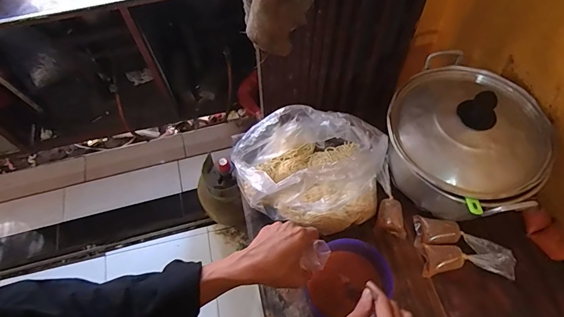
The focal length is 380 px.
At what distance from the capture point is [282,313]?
612mm

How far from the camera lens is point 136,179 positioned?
1673mm

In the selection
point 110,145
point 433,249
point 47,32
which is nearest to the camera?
point 433,249

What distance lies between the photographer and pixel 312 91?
94.2 cm

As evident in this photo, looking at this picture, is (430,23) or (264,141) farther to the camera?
(430,23)

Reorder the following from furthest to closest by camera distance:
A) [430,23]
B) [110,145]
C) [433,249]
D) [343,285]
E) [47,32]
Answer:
[110,145] > [47,32] > [430,23] > [433,249] > [343,285]

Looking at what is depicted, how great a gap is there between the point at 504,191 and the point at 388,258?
8.47 inches

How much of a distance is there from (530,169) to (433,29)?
1.439 ft

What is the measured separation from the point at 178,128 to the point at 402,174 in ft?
5.55

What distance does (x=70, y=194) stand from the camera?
5.381 feet

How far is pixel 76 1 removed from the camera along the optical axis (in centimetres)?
130.9

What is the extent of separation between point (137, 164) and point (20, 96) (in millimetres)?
585

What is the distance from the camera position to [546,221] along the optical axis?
0.65m

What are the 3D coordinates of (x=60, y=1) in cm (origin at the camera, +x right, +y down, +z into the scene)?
(-76.8, -54.5, 130.7)

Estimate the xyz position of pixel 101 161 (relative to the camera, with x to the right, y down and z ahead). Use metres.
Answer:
(-0.901, 0.014, 1.878)

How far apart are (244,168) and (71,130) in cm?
157.6

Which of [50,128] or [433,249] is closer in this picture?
[433,249]

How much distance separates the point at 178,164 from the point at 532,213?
1357mm

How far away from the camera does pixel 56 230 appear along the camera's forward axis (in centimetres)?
149.6

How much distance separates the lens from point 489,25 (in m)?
0.71

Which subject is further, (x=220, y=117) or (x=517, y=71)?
(x=220, y=117)

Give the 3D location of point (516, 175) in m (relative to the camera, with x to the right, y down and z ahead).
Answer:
(0.355, 0.025, 0.572)

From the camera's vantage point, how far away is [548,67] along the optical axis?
1.957ft
